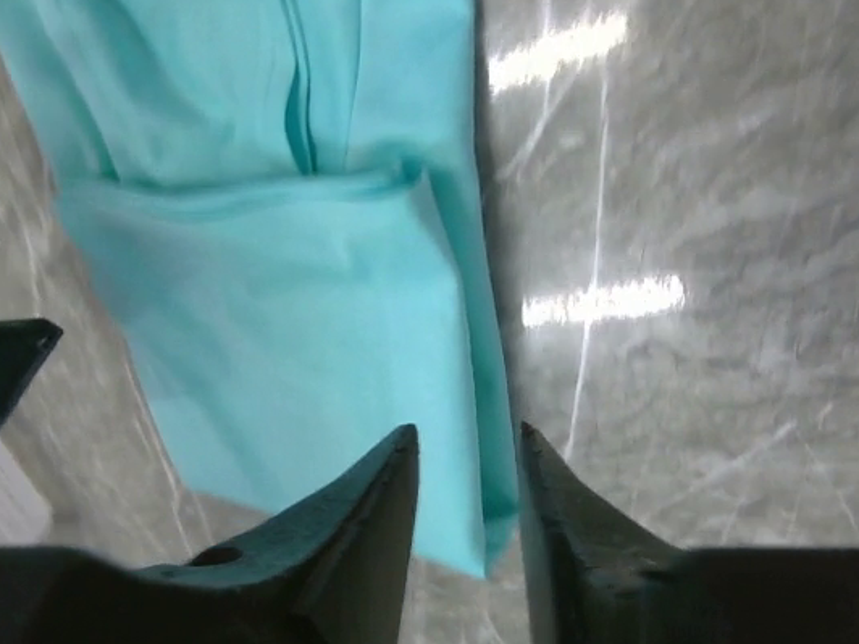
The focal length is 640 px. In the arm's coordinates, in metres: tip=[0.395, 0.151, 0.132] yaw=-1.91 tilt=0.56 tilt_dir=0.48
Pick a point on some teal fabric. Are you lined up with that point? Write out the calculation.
Teal fabric: pixel (255, 139)
Spot straight below the gripper: (606, 274)
Gap right in the picture ~ -0.153 m
Gap up in the picture ~ 0.042 m
Picture right, in the arm's axes = (cos(yaw), sin(yaw)) = (cos(-1.91), sin(-1.91)) = (-0.333, -0.943)
Picture up, in the arm's axes = (-sin(yaw), cos(yaw)) = (0.943, -0.333)
Move = gap right * picture right + gap up * picture up = -0.153 * (-0.333, -0.943) + 0.042 * (0.943, -0.333) = (0.091, 0.130) m
New position = tip + move = (0.395, 0.151) + (0.091, 0.130) = (0.486, 0.281) m
Length of the move = sqrt(0.091**2 + 0.130**2) = 0.159 m
Lined up (within 0.02 m)? 0.159 >= 0.02, so no
